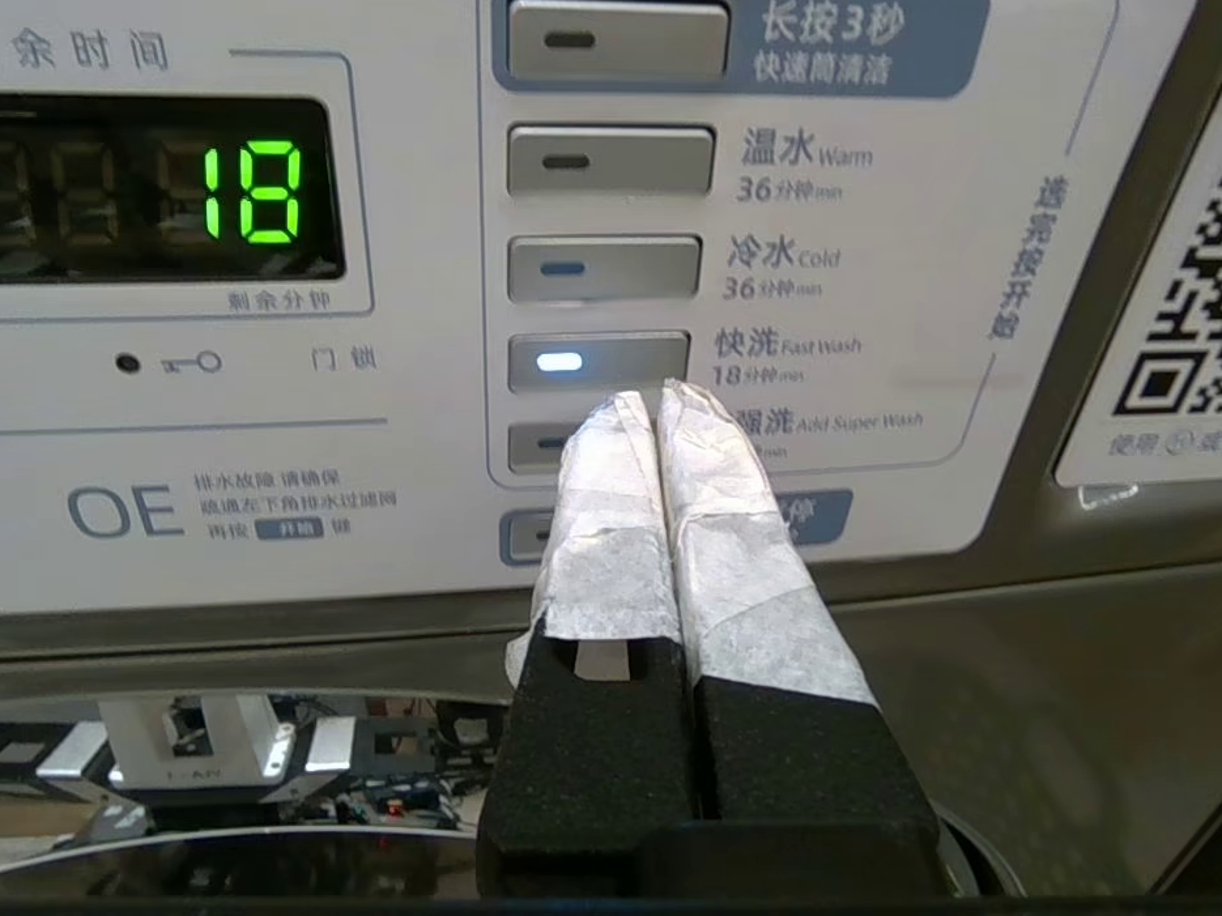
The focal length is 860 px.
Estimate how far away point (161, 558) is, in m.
0.15
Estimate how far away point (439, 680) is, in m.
0.18
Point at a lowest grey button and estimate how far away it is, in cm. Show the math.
Location: (635, 160)
Edges: (509, 160), (711, 160)
Span in the image = 711 - 509 = 202 px
Real span ≈ 2.9 cm
Distance = focal length · real span / span in the image = 860 · 2.9 / 202 = 12.3 cm
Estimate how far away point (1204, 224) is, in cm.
15.5
